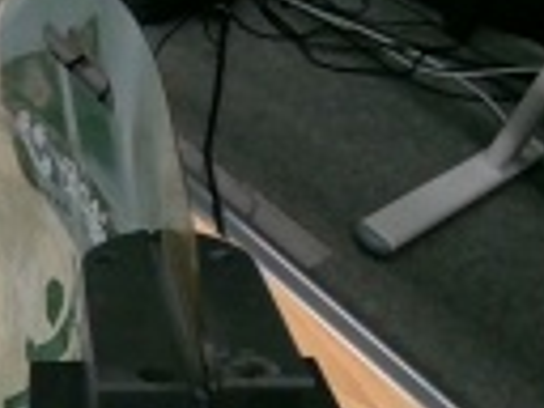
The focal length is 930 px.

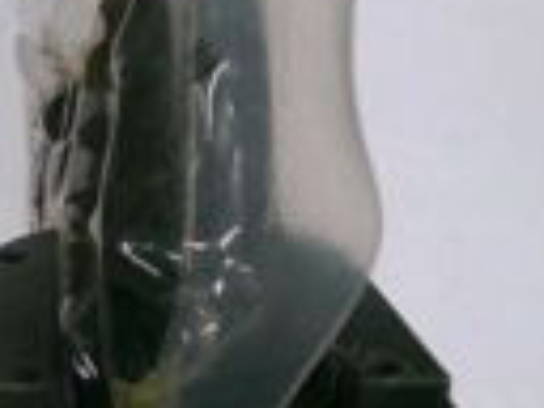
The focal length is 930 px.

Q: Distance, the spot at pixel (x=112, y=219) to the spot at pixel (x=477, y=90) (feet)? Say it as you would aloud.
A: One foot
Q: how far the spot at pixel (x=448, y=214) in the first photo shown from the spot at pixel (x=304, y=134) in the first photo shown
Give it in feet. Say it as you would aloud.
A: One foot
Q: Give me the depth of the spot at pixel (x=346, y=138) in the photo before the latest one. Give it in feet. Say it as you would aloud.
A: Six feet
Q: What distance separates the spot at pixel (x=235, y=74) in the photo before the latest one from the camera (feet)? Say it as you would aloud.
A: Six feet
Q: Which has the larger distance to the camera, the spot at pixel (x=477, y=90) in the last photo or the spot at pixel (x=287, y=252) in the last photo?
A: The spot at pixel (x=477, y=90) in the last photo
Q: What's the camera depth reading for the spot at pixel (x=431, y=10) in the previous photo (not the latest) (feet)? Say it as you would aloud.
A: Seven feet
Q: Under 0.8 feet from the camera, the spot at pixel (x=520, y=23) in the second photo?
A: Nope
